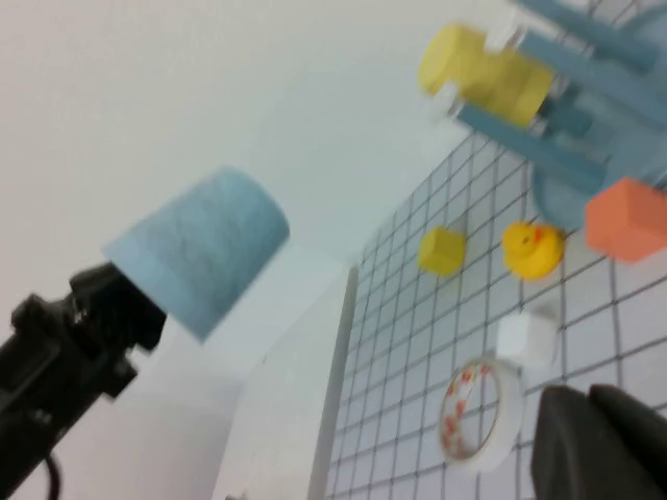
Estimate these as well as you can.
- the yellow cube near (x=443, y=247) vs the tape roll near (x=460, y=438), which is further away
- The yellow cube, by depth.
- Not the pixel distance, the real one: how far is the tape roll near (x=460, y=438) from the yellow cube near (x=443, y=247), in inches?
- I'd say 7 inches.
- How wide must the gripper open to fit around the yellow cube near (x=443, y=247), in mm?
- Looks like 41 millimeters.
